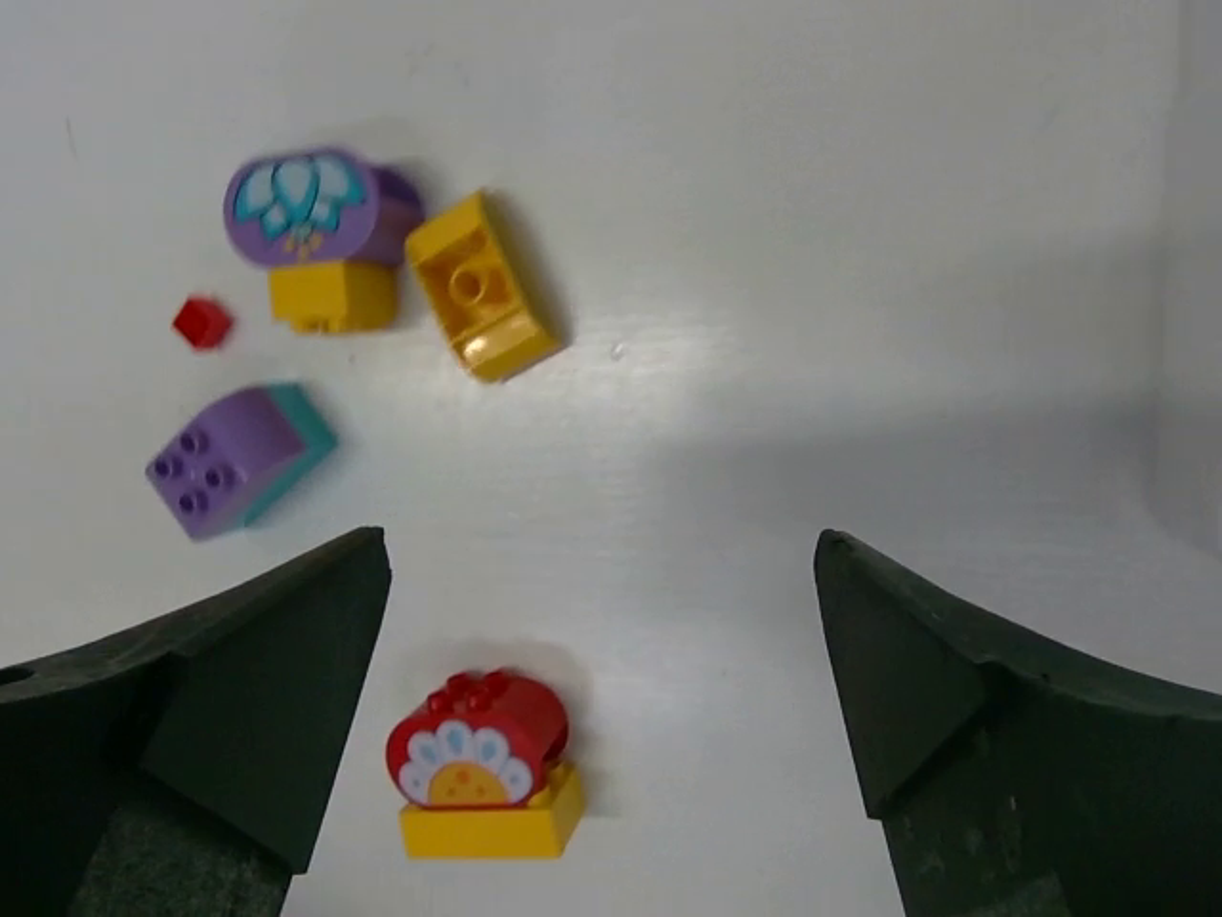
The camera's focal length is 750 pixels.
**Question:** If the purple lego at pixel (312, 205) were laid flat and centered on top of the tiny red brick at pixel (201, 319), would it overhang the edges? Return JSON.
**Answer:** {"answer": "yes"}

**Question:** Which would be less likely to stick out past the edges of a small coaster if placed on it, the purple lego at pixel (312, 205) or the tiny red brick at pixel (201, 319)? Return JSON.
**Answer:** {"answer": "the tiny red brick"}

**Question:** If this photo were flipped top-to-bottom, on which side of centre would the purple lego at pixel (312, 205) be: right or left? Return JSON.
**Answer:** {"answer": "left"}

